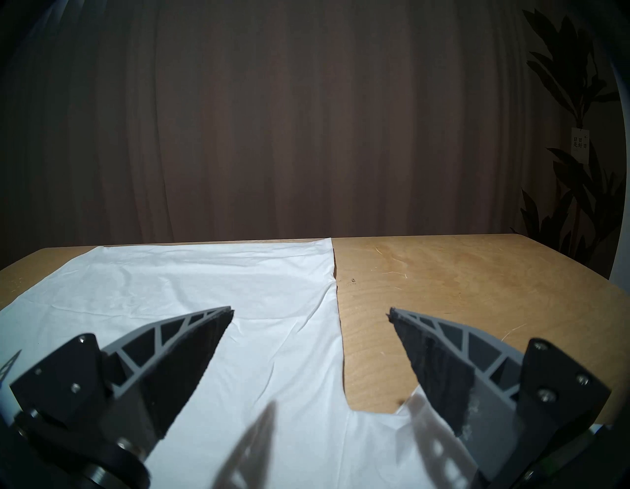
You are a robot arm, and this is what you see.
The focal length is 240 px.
Q: I want to know how far pixel x=220, y=428 is from pixel x=269, y=367.
(A) 5.4cm (B) 0.6cm (C) 1.3cm (D) 2.7cm
A: (A) 5.4cm
Q: Please report the distance between the lens and pixel x=231, y=411.
(A) 29.0cm (B) 13.7cm
A: (B) 13.7cm
Q: Is pixel x=494, y=241 more distant from the camera than 18cm?
(A) Yes (B) No
A: (A) Yes
Q: How far from the camera would you say pixel x=141, y=436 is?
(A) 2.3cm (B) 5.1cm (C) 11.1cm
A: (B) 5.1cm
Q: What's the camera depth reading for pixel x=385, y=317?
(A) 12.5cm (B) 79.5cm (C) 23.1cm (D) 42.9cm
A: (C) 23.1cm
Q: Pixel x=220, y=428 or pixel x=174, y=158, farther from camera?
(A) pixel x=220, y=428 (B) pixel x=174, y=158
A: (B) pixel x=174, y=158
Q: Please tell me the depth of pixel x=269, y=367 as seen from the camera.
(A) 6.8cm (B) 10.8cm (C) 4.3cm (D) 17.2cm
A: (D) 17.2cm
